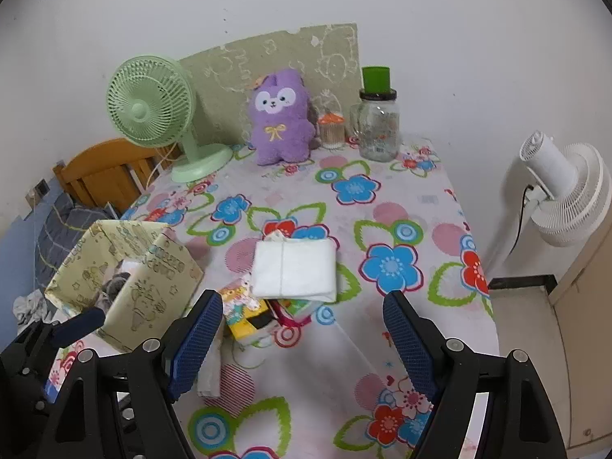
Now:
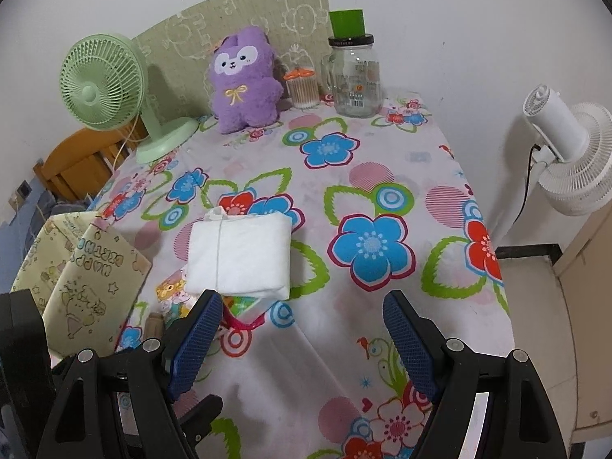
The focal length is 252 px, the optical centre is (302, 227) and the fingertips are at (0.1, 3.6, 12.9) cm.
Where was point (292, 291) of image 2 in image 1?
[337, 297]
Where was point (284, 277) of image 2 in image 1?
[333, 287]
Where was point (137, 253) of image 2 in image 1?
[194, 263]
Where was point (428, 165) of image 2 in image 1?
[436, 206]
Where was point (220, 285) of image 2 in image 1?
[283, 291]
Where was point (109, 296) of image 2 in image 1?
[170, 297]
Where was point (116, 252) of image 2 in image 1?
[179, 259]
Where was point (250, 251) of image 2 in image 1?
[308, 266]
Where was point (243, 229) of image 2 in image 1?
[301, 249]
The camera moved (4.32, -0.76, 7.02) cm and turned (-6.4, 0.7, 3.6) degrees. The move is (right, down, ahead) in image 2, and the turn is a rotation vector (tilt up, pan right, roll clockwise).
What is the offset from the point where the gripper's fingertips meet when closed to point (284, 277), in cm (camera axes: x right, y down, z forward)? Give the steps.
Match in image 1: (333, 287)
Lens distortion: small
Corrected for the turn = (333, 287) rotated by (6.4, -0.7, -3.6) degrees = (332, 256)
Shift in x = 332 - 284 = 48 px
Pixels from centre = 332 - 302 = 30 px
Depth = (focal length * move right - pixels from centre * move ahead) / shift = (252 * 4.32 - 30 * 7.02) / 48 = (1088.64 - 210.6) / 48 = 878.04 / 48 = 18.3 cm
Right of the camera = (x - centre x) * depth / focal length = (284 - 302) * 18.3 / 252 = -1.3 cm
Down from the camera = (y - centre y) * depth / focal length = (277 - 227) * 18.3 / 252 = 3.6 cm
From the fingertips = (right, down, depth) - fingertips = (-1.3, 3.6, 18.3) - (0.1, 3.6, 12.9) = (-1.4, 0.0, 5.4) cm
Between the fingers? no
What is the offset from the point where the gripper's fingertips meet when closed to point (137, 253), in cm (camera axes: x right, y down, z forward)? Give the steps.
Match in image 1: (194, 263)
Lens distortion: too large to triangulate
Estimated depth ~ 23.9 cm
Right of the camera ~ -18.6 cm
Down from the camera ~ 3.0 cm
From the fingertips = (right, down, depth) - fingertips = (-18.6, 3.0, 23.9) - (0.1, 3.6, 12.9) = (-18.7, -0.6, 11.0) cm
Between the fingers? no
